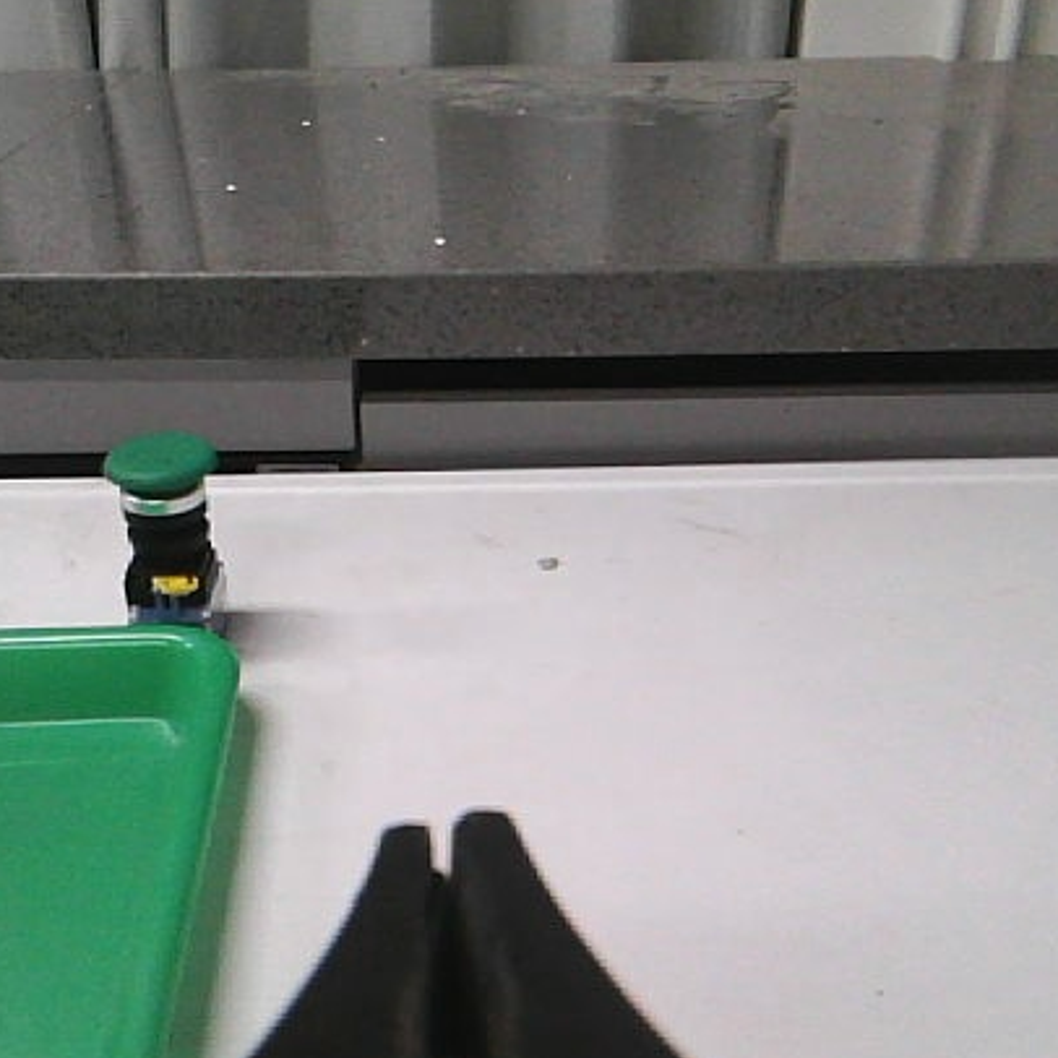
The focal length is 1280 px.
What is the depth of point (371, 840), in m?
0.378
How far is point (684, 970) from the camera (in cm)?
33.2
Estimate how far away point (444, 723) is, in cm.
42.8
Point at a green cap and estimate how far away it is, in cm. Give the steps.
Pixel: (165, 465)
Opposite edges: (105, 465), (214, 465)
Apparent size = 214 - 105 = 109 px
Real size ≈ 3.6 cm
Depth = focal length * real size / apparent size = 1280 * 3.6 / 109 = 42.3 cm
